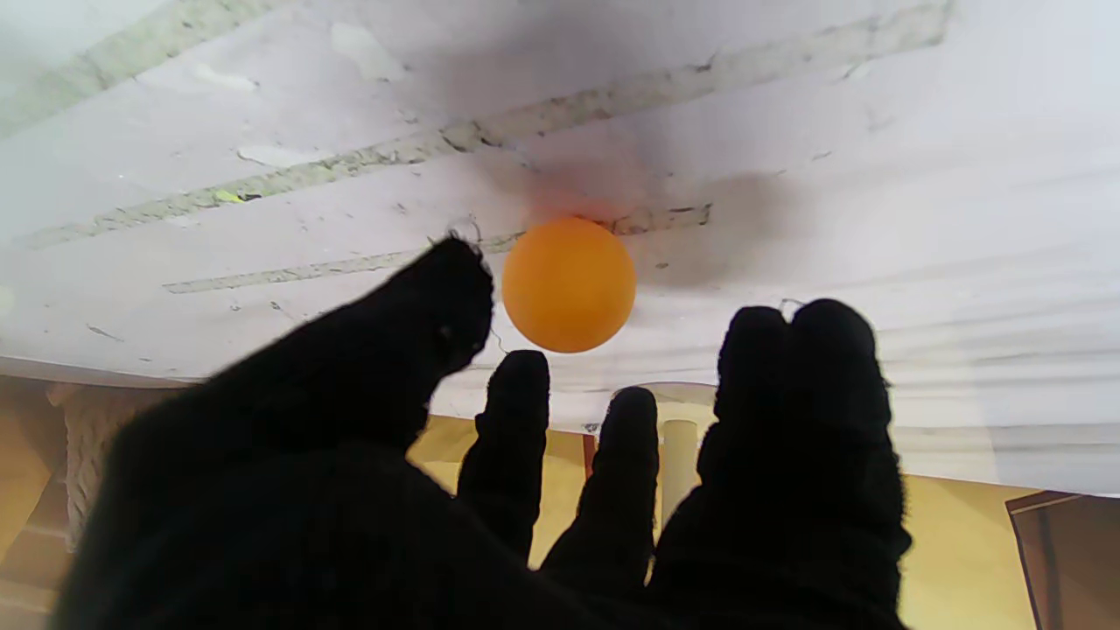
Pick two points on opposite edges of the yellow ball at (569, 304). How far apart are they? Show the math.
Physical size ~ 3.8 cm
Edges: (569, 218), (569, 352)
Size in pixels = 352 - 218 = 134 px
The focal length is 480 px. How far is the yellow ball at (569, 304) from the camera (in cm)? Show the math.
Distance = focal length * physical size / size in pixels = 480 * 3.8 / 134 = 13.6 cm
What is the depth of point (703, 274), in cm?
17.0
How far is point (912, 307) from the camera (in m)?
0.173
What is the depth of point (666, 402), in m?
0.276
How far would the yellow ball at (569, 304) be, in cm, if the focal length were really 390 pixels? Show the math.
Distance = focal length * physical size / size in pixels = 390 * 3.8 / 134 = 11.1 cm
